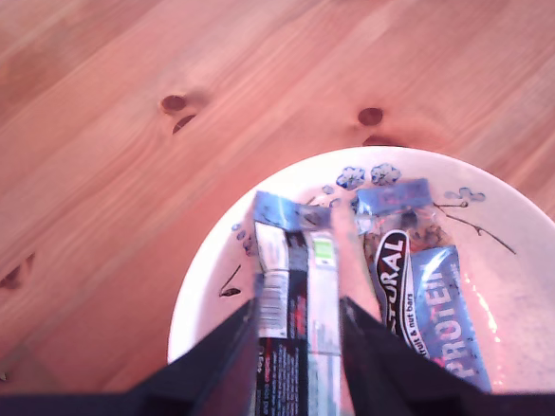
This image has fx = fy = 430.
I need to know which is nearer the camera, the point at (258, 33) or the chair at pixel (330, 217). No chair in this image
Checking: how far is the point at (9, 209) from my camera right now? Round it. 28cm
